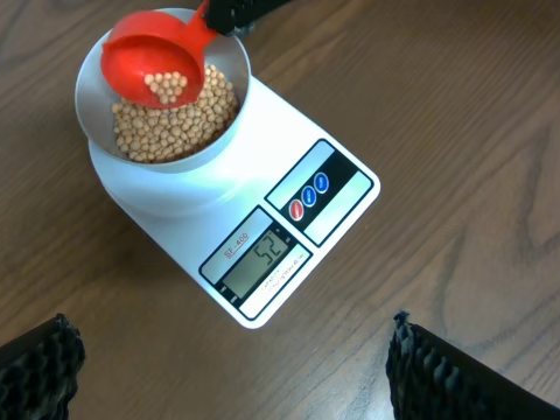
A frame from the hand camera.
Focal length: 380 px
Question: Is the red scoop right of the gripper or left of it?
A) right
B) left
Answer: B) left

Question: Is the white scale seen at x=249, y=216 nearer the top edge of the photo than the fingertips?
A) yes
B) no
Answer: A) yes

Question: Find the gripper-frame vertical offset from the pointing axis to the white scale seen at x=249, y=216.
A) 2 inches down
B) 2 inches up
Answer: A) 2 inches down

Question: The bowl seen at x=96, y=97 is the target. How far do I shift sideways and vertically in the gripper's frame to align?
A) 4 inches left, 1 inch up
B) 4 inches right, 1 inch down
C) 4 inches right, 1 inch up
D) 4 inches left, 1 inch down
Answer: A) 4 inches left, 1 inch up

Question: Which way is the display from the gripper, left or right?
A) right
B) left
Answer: A) right

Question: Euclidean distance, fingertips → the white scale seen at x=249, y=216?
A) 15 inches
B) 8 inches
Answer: B) 8 inches

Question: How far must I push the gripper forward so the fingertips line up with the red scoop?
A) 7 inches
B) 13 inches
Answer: A) 7 inches

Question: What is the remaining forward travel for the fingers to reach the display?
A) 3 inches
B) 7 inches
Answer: B) 7 inches

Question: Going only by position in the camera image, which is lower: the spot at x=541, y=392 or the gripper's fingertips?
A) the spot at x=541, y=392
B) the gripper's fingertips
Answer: A) the spot at x=541, y=392

